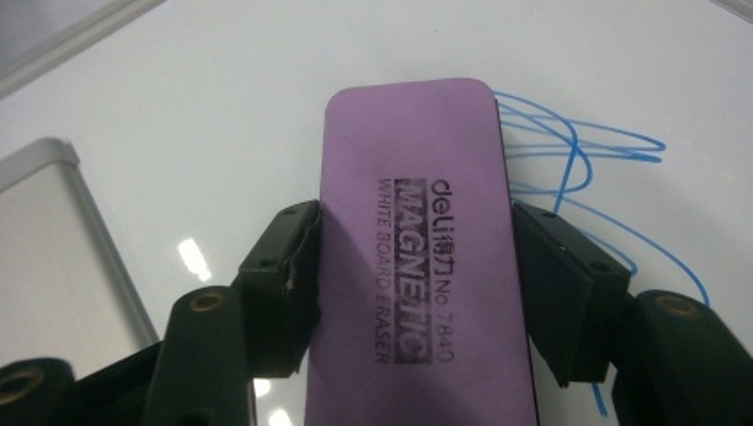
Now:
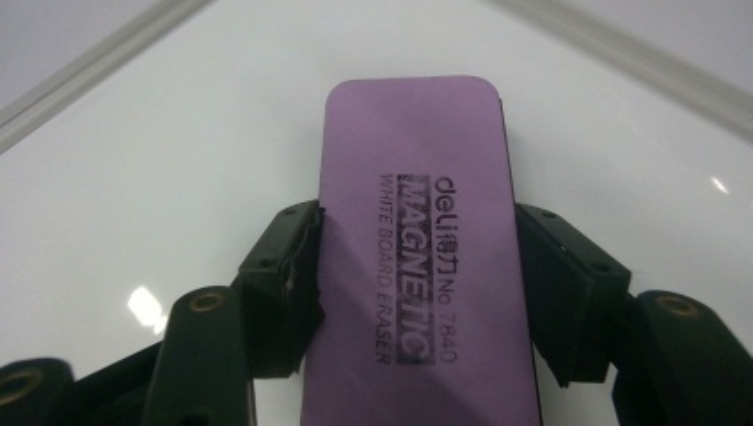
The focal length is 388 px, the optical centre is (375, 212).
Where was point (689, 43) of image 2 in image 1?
out of view
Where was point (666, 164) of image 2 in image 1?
[712, 65]
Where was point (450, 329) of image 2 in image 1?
moved
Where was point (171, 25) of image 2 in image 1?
out of view
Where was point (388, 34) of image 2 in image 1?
out of view
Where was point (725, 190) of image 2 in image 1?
out of view
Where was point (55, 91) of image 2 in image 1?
out of view
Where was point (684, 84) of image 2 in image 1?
out of view
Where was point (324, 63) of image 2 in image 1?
out of view
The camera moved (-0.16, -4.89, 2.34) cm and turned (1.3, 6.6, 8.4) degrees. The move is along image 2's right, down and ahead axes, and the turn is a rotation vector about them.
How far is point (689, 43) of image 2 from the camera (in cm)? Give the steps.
Same point in image 1: out of view, so can't triangulate
Depth ≈ 15.7 cm
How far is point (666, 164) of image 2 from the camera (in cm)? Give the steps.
Same point in image 1: (712, 65)
Lens distortion: small
Without the rotation = (712, 65) rotated by (-1.3, -6.6, -8.4) degrees = (617, 46)
Disparity in y = 46 − 164 = -118 px
Pixels from centre = 46 − 212 = -166 px
Depth = (focal length × move down − pixels from centre × move ahead) / disparity = (388 × (-4.89) − (-166) × 2.34) / (-118) = (-1897.32 − (-388.44)) / (-118) = -1508.88 / (-118) = 12.8 cm
